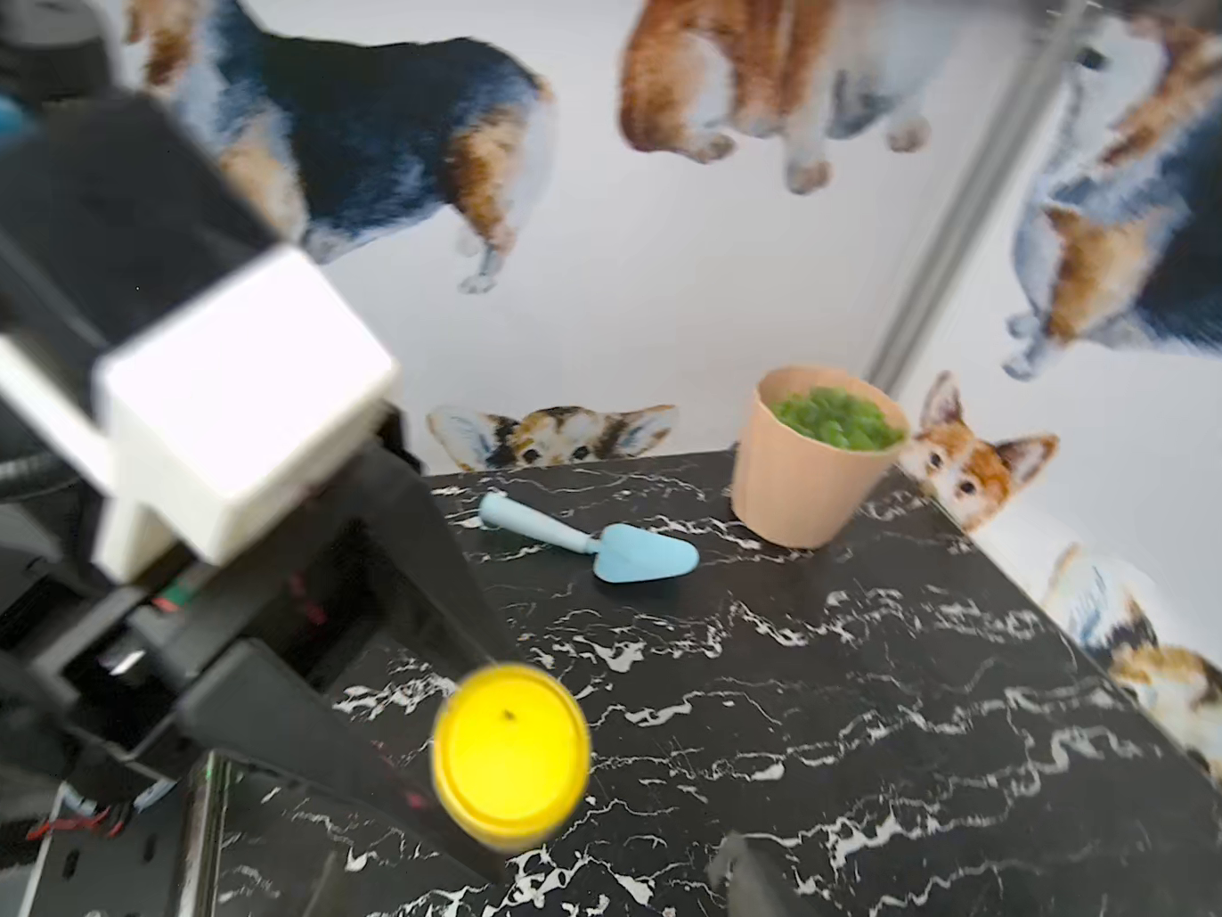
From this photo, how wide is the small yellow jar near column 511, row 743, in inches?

~1.3 inches.

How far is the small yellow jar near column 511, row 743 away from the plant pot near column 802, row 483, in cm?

~46.2 centimeters.

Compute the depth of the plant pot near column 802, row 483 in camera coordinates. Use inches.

~20.2 inches.

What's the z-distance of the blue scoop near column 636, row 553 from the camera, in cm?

~53.3 centimeters.

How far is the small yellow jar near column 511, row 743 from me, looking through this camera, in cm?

~12.2 centimeters.

